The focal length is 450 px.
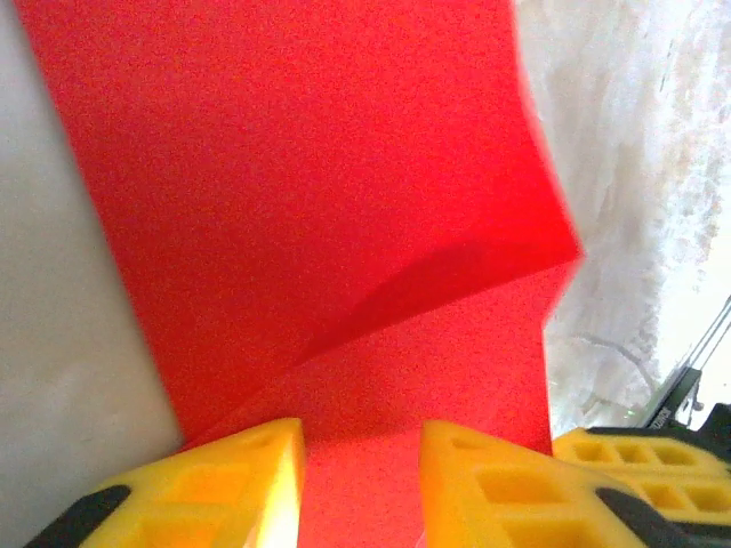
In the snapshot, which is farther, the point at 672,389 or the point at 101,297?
the point at 672,389

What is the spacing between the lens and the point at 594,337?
0.208 metres

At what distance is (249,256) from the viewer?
3.11 inches

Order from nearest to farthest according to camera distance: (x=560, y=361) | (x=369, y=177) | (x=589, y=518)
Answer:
1. (x=589, y=518)
2. (x=369, y=177)
3. (x=560, y=361)

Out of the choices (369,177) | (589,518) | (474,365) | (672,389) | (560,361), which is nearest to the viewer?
(589,518)

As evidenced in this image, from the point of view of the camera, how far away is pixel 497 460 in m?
0.072

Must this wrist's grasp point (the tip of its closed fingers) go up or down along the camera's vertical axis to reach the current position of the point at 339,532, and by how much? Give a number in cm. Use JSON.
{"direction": "down", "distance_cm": 3.0}

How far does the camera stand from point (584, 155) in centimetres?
15.9

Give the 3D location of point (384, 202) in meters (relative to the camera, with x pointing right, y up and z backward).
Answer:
(0.006, 0.016, -0.098)

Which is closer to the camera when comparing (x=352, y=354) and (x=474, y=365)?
(x=352, y=354)

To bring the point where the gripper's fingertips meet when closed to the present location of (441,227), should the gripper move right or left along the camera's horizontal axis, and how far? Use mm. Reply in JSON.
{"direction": "right", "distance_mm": 20}

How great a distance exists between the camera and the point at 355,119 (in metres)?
0.088

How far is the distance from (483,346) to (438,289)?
29 millimetres

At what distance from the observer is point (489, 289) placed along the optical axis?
131 mm

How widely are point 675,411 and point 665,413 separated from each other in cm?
1.1

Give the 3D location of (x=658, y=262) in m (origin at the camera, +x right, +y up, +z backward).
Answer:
(0.170, 0.009, -0.252)

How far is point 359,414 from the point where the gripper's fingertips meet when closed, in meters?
0.012

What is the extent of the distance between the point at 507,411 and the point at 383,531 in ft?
0.177

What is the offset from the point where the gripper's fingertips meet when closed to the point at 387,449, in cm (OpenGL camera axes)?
(0.7, -1.0, -2.2)

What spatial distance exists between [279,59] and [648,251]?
23.1 cm

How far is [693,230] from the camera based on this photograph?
29.1 centimetres

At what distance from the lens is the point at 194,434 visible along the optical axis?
0.080 meters

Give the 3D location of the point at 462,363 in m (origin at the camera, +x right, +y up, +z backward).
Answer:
(0.030, -0.024, -0.128)

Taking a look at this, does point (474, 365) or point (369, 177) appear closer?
point (369, 177)

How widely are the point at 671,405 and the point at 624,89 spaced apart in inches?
11.49

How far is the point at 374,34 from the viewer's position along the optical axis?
0.086 metres

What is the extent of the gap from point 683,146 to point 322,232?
24.0cm
